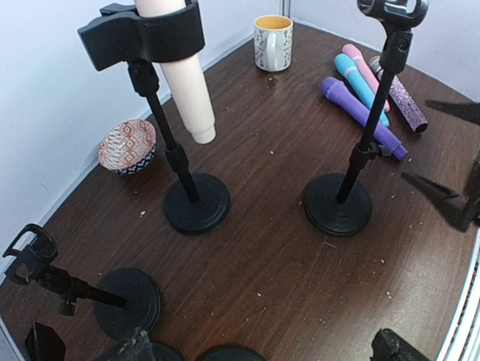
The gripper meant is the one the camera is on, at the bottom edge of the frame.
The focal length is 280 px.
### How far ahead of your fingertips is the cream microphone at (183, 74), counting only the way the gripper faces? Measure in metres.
0.161 m

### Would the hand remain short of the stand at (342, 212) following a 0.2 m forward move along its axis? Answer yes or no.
yes

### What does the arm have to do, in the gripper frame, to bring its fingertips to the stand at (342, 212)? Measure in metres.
right: 0.124 m, then down: 0.094 m, then forward: 0.311 m

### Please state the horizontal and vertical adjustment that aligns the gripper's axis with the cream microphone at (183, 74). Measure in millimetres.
left: 64 mm, then up: 101 mm

